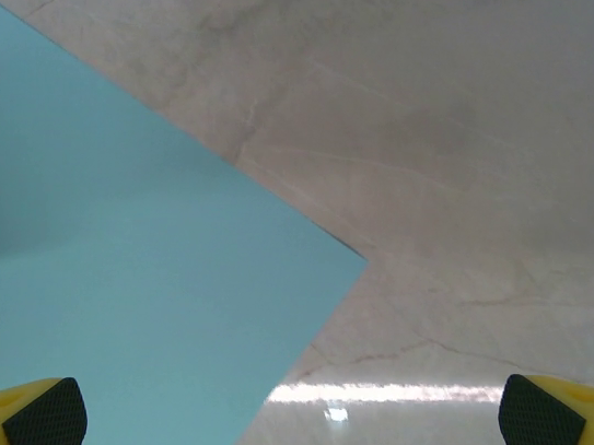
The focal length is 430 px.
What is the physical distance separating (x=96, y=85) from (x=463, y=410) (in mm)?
175

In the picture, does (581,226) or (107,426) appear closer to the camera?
(581,226)

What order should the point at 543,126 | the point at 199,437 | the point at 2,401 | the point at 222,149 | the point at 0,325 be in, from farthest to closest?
the point at 0,325, the point at 199,437, the point at 222,149, the point at 543,126, the point at 2,401

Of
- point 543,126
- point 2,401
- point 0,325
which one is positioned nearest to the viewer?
point 2,401

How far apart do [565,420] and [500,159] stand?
3.03 inches

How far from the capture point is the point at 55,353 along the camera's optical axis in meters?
0.188

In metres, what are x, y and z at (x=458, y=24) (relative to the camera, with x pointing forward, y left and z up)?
(0.125, -0.046, 0.056)

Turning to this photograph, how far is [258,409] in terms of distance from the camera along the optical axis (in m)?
0.164

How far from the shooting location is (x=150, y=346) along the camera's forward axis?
173mm

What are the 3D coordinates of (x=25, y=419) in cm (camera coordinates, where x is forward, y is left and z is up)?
(7.2, 4.8, -3.5)

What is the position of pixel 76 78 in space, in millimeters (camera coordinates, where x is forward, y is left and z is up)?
(162, 84, 55)

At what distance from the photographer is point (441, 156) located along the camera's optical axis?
0.433ft

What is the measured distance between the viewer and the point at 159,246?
164mm

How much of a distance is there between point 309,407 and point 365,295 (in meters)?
0.049

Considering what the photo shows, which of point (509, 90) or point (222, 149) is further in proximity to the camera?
point (222, 149)

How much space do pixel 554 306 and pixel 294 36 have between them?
0.115 m

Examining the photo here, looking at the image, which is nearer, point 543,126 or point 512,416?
point 512,416

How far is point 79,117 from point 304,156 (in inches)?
3.60

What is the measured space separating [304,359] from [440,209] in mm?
71

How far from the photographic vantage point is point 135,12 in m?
0.151

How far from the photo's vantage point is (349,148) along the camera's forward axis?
0.456 ft

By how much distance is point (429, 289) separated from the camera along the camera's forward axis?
0.456ft

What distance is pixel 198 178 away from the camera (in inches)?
6.10
